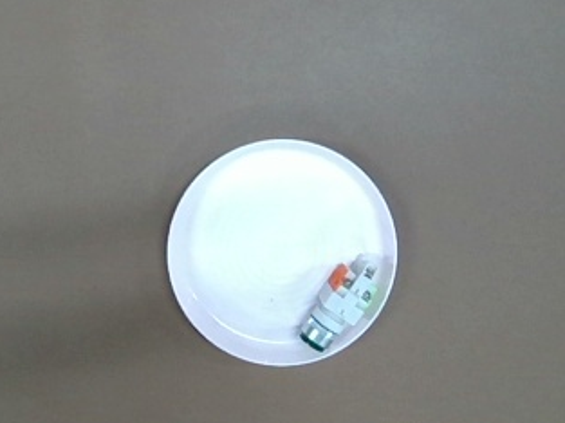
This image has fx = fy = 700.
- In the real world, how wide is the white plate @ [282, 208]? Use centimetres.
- 18.3 cm
